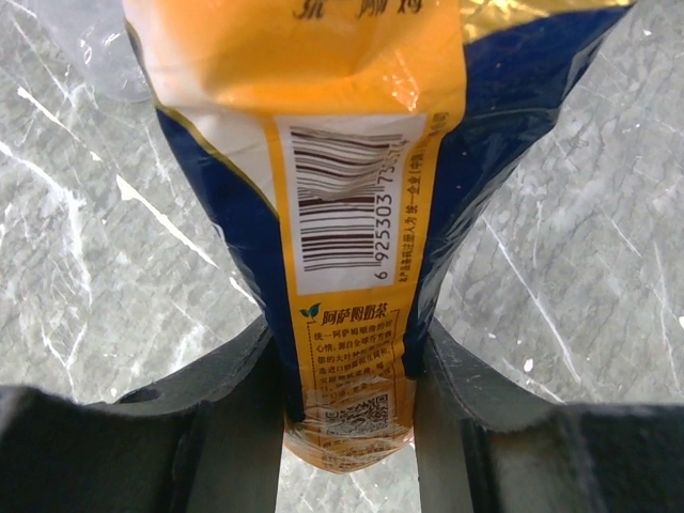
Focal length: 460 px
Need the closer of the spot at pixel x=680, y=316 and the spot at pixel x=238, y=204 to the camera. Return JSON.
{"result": "spot at pixel x=238, y=204"}

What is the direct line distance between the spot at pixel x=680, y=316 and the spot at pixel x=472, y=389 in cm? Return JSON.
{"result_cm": 28.0}

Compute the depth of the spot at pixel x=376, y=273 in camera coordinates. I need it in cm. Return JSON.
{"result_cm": 8.0}

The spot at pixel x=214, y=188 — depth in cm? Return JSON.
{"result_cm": 6.4}

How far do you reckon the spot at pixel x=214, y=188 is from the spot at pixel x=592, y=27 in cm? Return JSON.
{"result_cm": 5.4}

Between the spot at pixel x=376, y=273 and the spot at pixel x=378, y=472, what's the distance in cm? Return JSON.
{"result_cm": 23.5}

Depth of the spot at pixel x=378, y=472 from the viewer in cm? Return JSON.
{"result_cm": 27.6}

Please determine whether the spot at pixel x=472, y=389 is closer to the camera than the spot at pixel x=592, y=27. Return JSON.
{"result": false}

